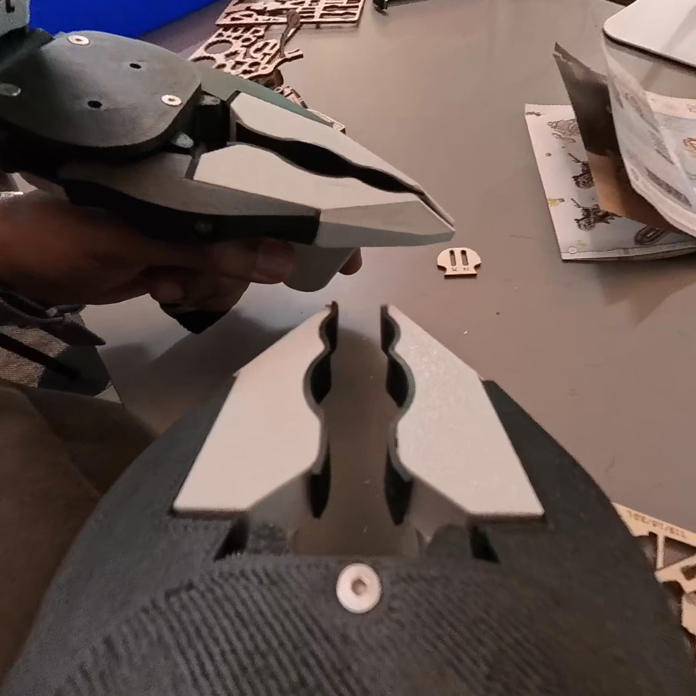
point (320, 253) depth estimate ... 5.9 inches
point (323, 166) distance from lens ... 5.7 inches
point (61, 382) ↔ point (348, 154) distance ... 47.0 inches
